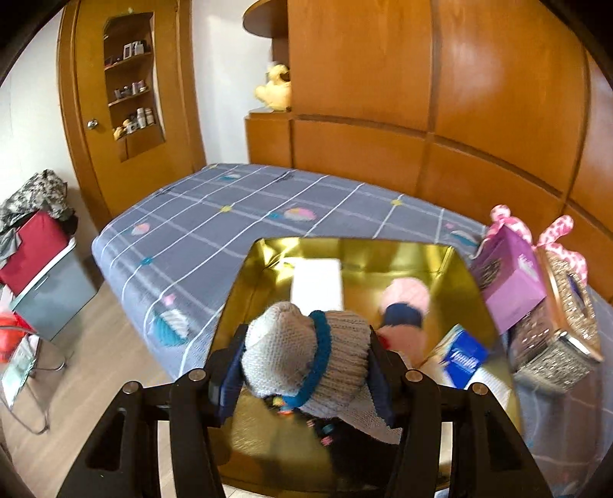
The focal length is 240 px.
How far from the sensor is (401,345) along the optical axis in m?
0.192

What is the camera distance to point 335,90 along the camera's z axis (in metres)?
0.476

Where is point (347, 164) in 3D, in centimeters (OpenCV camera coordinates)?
(11.9, -28.0, 59.1)

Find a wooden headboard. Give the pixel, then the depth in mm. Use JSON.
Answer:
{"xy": [459, 115], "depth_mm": 348}

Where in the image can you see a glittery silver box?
(555, 337)

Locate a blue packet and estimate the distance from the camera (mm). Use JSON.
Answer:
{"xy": [461, 356], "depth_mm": 179}

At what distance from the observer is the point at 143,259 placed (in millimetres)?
366

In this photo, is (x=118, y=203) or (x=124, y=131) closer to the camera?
(x=118, y=203)

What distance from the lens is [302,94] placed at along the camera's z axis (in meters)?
0.533

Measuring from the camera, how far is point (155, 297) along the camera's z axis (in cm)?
29.7

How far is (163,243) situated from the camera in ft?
1.319

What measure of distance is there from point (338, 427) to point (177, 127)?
6.446 ft

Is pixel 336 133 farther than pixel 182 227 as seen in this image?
Yes

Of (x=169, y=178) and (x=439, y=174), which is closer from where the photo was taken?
(x=439, y=174)

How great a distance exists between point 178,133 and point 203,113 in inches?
9.64

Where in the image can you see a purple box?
(509, 279)

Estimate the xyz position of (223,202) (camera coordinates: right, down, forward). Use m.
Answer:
(-0.190, -0.152, 0.517)

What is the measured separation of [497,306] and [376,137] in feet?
1.561

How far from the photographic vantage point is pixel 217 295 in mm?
300

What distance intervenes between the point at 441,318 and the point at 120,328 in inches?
47.80

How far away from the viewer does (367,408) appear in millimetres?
95

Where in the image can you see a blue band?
(323, 348)

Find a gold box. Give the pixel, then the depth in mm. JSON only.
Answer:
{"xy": [356, 251], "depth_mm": 308}
